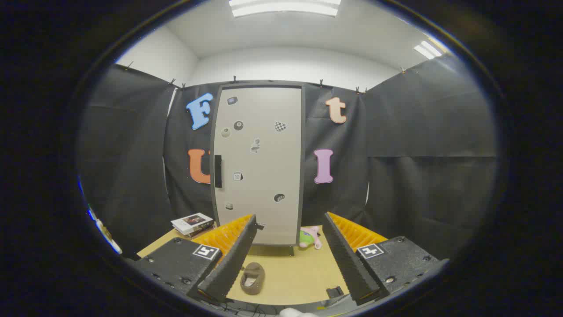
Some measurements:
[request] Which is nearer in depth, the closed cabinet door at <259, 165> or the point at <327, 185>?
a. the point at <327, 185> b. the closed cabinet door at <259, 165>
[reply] b. the closed cabinet door at <259, 165>
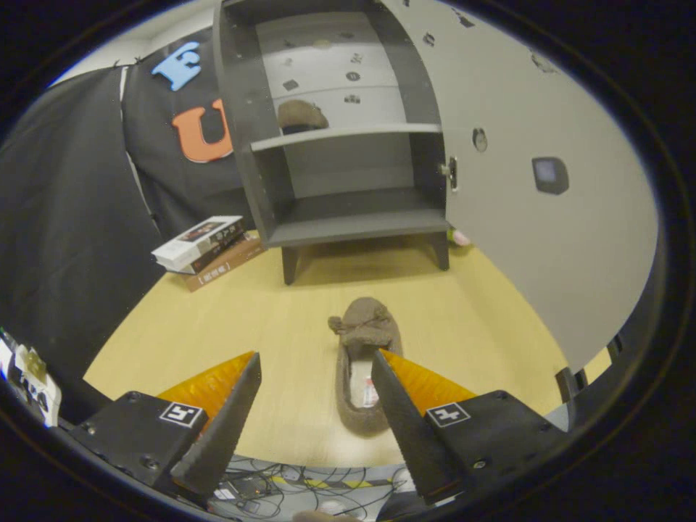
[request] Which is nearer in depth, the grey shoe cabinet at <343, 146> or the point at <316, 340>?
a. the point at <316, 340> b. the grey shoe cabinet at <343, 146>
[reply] a. the point at <316, 340>
